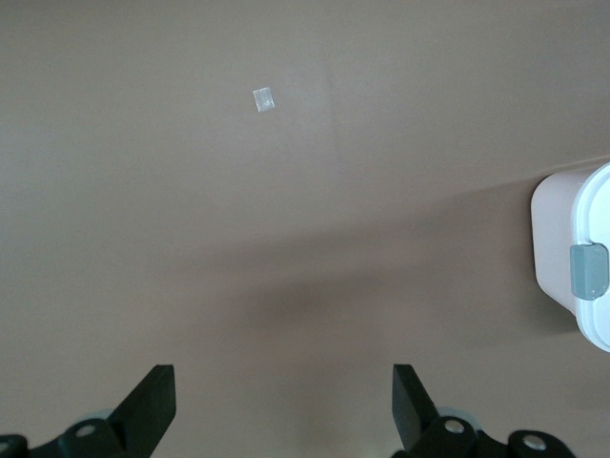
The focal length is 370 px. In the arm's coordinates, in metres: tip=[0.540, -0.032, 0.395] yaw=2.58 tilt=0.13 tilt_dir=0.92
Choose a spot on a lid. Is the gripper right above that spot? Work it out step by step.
Lid: pixel (589, 264)
Spot straight below the gripper: (303, 216)
Gap right in the image ≈ 0.324 m
Gap up in the image ≈ -0.035 m
Image right, in the arm's axes = (cos(yaw), sin(yaw)) = (cos(2.58), sin(2.58)) = (-0.846, 0.533)
Image up, in the arm's axes = (-sin(yaw), cos(yaw)) = (-0.533, -0.846)
Move = gap right × image right + gap up × image up = 0.324 × (-0.846, 0.533) + (-0.035) × (-0.533, -0.846) = (-0.255, 0.202) m
New position = tip + move = (0.540, -0.032) + (-0.255, 0.202) = (0.285, 0.170) m
Length of the move = √((-0.255)² + 0.202²) = 0.325 m
Lined up (within 0.02 m)? 0.325 ≥ 0.02, so no
